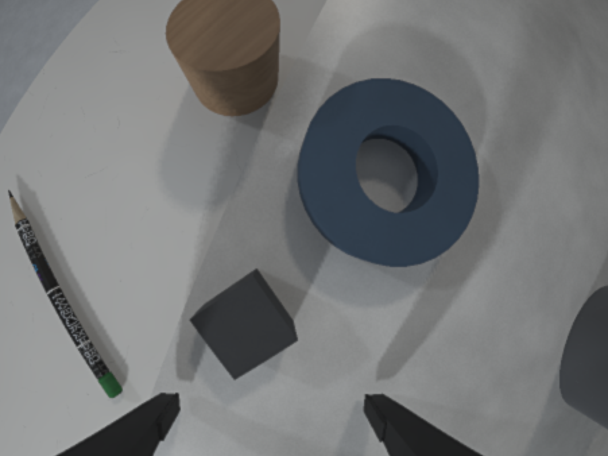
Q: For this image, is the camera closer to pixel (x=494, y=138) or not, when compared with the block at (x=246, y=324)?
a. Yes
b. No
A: b.
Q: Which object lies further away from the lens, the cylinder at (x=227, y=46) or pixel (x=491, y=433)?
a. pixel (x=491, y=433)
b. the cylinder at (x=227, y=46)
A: a.
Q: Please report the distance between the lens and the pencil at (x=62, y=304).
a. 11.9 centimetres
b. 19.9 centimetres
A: a.
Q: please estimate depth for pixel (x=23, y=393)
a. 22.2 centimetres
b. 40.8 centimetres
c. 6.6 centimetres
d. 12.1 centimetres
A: d.
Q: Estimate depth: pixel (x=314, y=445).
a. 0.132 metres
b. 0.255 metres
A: a.
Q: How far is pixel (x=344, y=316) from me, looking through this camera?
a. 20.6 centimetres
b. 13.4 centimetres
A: b.
